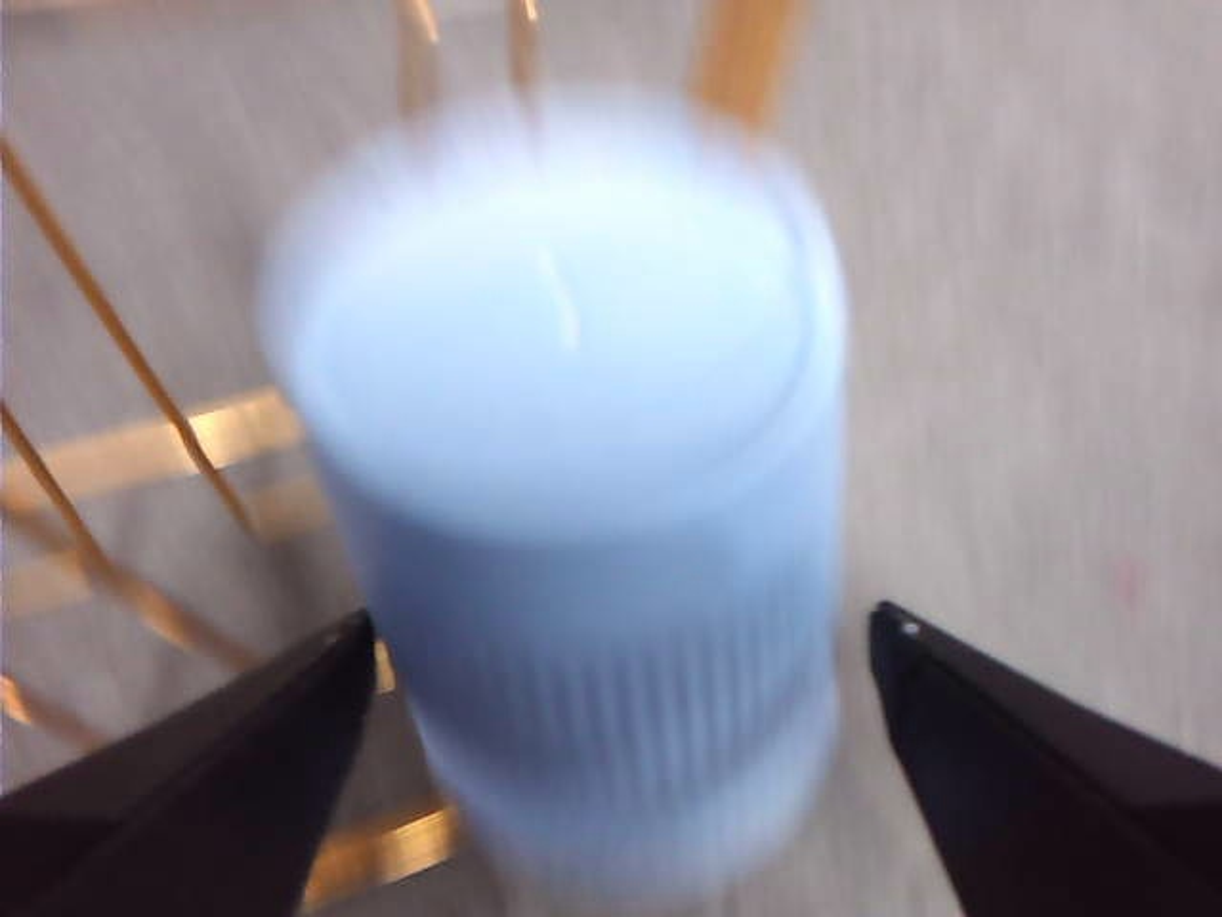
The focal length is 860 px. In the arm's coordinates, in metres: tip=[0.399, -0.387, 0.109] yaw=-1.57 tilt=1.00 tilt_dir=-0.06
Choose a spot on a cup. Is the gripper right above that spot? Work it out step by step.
Cup: pixel (573, 476)
Spot straight below the gripper: (624, 635)
Gap right in the image: about -0.009 m
Gap up in the image: about -0.005 m (as if seen from straight overhead; perspective puts the point's pixel above the landing spot)
Image right, in the arm's axes = (cos(yaw), sin(yaw)) = (cos(-1.57), sin(-1.57)) = (0.001, -1.000)
Image up, in the arm's axes = (-sin(yaw), cos(yaw)) = (1.000, 0.001)
Move = gap right * image right + gap up * image up = -0.009 * (0.001, -1.000) + (-0.005) * (1.000, 0.001) = (-0.005, 0.009) m
Target = tip + move = (0.399, -0.387) + (-0.005, 0.009) = (0.394, -0.378) m
Length of the move = sqrt((-0.005)^2 + 0.009^2) = 0.010 m
Lined up (within 0.02 m)? 0.010 < 0.02, so yes
